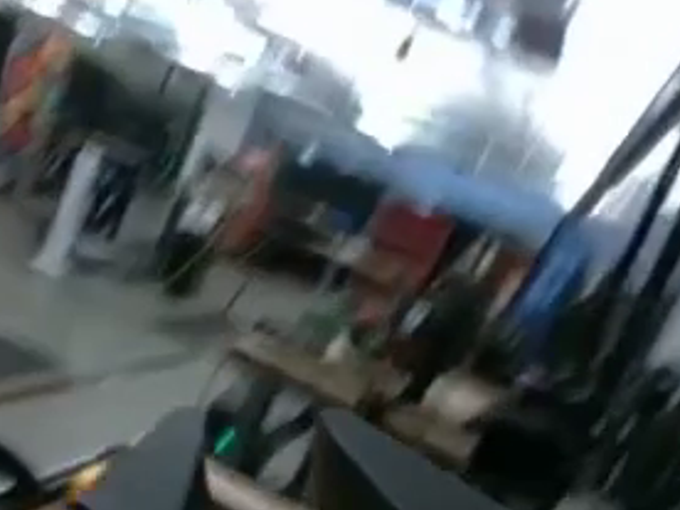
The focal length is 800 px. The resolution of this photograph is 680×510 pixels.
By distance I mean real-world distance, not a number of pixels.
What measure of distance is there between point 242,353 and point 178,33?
4.124 meters

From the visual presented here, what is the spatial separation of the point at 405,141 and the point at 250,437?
12.112 feet

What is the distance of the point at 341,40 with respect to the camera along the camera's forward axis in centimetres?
548.8

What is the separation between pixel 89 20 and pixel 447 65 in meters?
2.406

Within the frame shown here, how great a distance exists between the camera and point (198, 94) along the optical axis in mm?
5583

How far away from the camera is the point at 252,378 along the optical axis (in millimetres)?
1847

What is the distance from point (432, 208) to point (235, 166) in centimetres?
138.3

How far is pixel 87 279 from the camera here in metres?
5.562

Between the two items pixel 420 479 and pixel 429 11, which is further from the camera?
pixel 429 11

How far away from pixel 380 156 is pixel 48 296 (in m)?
2.384

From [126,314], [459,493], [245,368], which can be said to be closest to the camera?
[459,493]

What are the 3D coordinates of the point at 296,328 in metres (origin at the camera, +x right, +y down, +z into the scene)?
(-0.117, 0.193, 2.080)

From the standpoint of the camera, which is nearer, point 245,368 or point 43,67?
point 245,368

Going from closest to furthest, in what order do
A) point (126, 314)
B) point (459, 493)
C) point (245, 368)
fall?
point (459, 493), point (245, 368), point (126, 314)

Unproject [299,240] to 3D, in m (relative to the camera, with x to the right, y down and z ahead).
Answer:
(-0.302, -0.099, 5.647)

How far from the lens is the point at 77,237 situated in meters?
5.598

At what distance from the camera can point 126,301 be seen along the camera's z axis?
541.1 centimetres

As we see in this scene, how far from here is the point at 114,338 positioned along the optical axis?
14.742 ft

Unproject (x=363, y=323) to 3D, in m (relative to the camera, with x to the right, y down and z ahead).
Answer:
(0.055, 0.186, 2.162)

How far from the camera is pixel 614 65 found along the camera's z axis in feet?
16.449

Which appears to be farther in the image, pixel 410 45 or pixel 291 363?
pixel 410 45

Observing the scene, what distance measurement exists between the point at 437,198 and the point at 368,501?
213.85 inches

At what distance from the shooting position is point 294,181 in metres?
5.631
